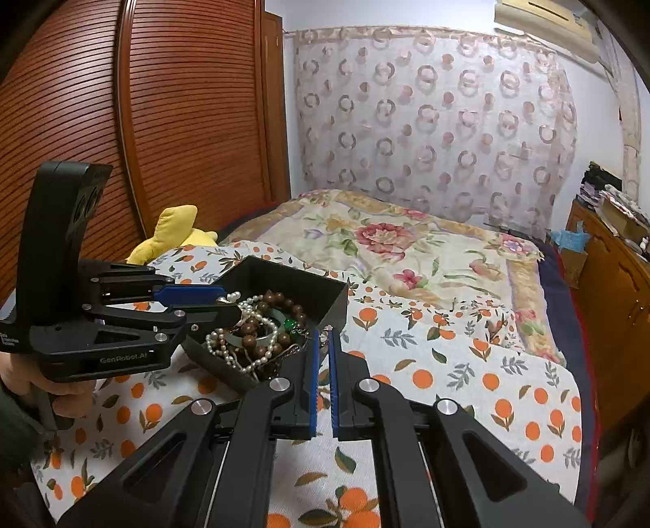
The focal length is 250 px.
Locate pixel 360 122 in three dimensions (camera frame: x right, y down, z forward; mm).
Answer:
(292, -1216, 1722)

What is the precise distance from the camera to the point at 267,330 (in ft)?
0.774

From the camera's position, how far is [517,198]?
4.616 feet

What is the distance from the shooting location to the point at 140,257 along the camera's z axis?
49.2cm

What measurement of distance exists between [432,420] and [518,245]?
1.293 m

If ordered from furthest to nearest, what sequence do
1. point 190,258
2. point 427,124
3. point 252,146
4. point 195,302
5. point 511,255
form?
point 427,124, point 252,146, point 511,255, point 190,258, point 195,302

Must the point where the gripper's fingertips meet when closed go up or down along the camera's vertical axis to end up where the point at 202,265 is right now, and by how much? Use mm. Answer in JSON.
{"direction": "up", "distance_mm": 50}

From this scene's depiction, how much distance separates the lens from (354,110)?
167.9cm

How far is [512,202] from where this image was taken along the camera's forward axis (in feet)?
4.742

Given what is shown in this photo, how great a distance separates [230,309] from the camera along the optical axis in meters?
0.165

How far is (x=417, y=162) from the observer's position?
169.9 centimetres

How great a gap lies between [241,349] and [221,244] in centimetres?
79.5

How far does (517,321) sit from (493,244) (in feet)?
1.754

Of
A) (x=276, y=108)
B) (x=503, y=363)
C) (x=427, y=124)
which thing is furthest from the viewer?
(x=276, y=108)

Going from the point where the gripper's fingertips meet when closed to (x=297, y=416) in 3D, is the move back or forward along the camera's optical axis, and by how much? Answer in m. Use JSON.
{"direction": "back", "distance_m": 0.060}

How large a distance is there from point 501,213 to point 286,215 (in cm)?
161.5

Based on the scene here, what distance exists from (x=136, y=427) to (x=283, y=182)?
2193 millimetres

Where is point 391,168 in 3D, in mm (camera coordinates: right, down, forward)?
(544, -845, 1822)

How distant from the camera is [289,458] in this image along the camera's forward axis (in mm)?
155

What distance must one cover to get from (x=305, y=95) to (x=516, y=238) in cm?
193.9

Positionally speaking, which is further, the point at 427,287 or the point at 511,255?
the point at 511,255

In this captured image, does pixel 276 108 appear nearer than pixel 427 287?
No

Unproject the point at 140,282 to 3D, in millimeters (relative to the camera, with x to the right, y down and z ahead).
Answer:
(-136, 6, 150)

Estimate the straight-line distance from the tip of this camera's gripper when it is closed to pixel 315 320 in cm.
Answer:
14.5

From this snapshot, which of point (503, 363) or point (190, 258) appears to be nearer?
point (503, 363)

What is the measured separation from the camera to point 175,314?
5.11 inches

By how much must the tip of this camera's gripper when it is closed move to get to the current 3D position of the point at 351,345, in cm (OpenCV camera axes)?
(2.7, 3.7, 11.9)
